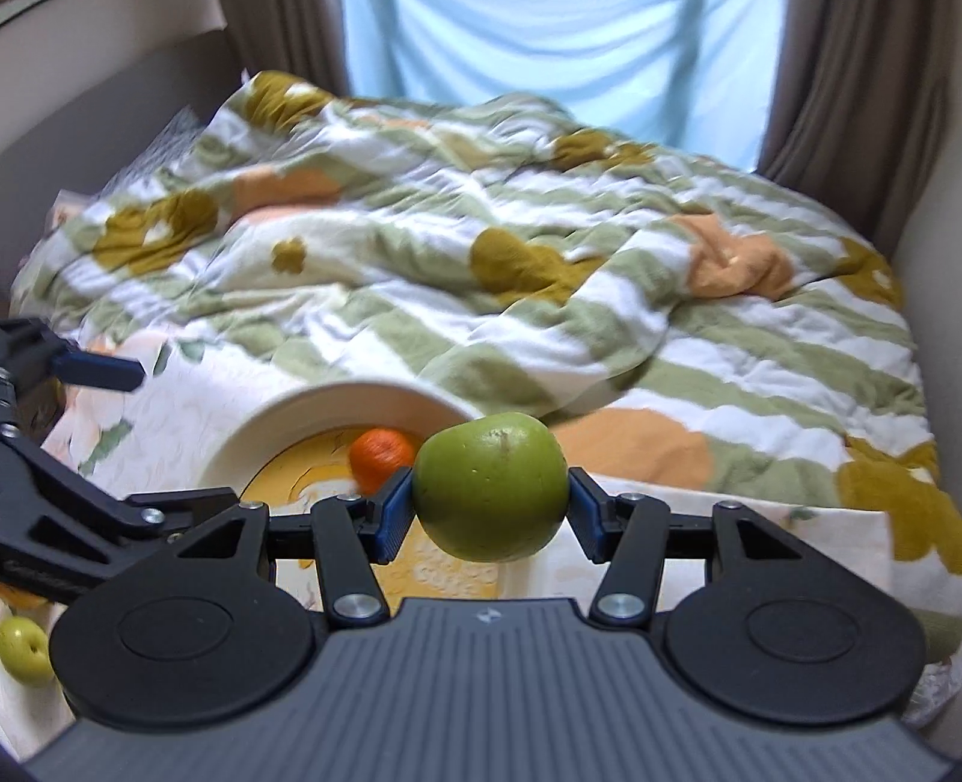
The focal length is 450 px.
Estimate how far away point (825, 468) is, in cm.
35.1
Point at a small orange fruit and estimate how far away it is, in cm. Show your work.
Position in the image: (379, 452)
Edges: (352, 475), (405, 436)
Span in the image = sqrt((405 - 352)**2 + (475 - 436)**2) = 66 px
Real span ~ 3.4 cm
Depth = focal length * real span / span in the image = 450 * 3.4 / 66 = 23.2 cm
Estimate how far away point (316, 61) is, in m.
1.077
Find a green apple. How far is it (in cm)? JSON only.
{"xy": [489, 479], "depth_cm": 11.5}
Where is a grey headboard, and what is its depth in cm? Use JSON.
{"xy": [188, 74], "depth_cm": 94.5}
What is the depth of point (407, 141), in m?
0.747
